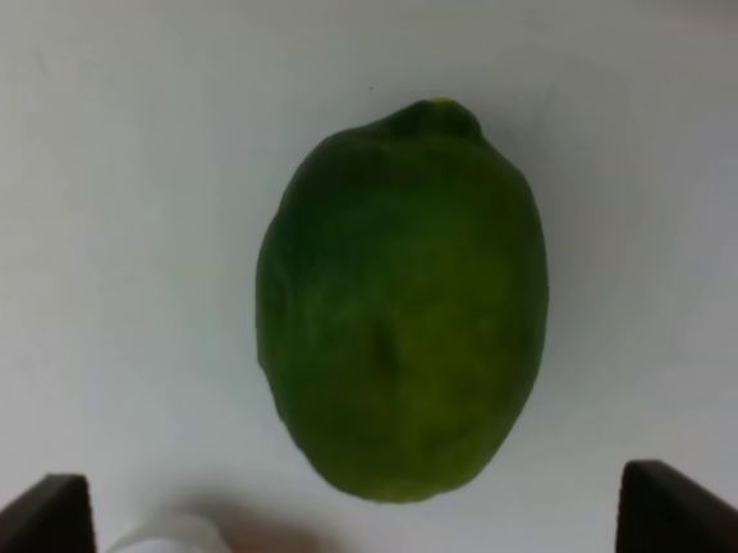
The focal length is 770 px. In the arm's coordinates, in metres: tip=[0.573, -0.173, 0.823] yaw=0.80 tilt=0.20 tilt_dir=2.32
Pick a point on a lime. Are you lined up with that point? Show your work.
Lime: at (406, 300)
Where the gripper would land: (347, 415)
Gap right in the picture ~ 0.012 m
Gap up in the picture ~ 0.025 m
Picture right, in the arm's axes = (cos(yaw), sin(yaw)) = (cos(0.80), sin(0.80)) = (0.697, 0.717)
Picture up, in the arm's axes = (-sin(yaw), cos(yaw)) = (-0.717, 0.697)
Move = gap right * picture right + gap up * picture up = 0.012 * (0.697, 0.717) + 0.025 * (-0.717, 0.697) = (-0.010, 0.026) m
New position = tip + move = (0.573, -0.173) + (-0.010, 0.026) = (0.563, -0.147) m
Length of the move = sqrt((-0.010)**2 + 0.026**2) = 0.028 m
Lined up (within 0.02 m)? 0.028 >= 0.02, so no
